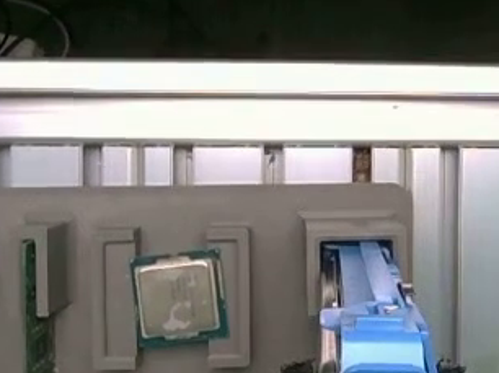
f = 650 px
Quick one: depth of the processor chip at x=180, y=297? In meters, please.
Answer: 0.267 meters
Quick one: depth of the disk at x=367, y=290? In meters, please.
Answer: 0.181 meters
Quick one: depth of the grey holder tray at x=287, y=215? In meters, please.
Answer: 0.283 meters
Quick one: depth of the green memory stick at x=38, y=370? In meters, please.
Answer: 0.259 meters
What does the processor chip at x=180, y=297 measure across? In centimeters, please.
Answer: 3.7 centimeters
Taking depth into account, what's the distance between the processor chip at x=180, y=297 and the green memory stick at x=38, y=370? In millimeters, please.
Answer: 63 millimeters
